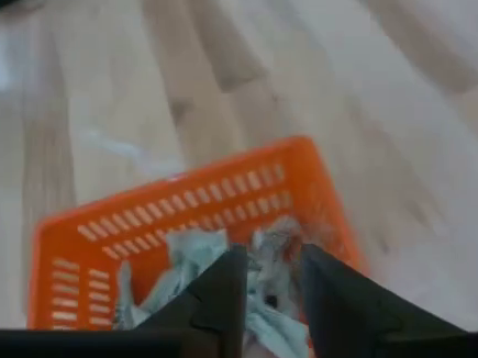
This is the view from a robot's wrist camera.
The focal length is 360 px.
The distance from the camera to the orange bin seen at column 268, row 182 is 7.6 inches.
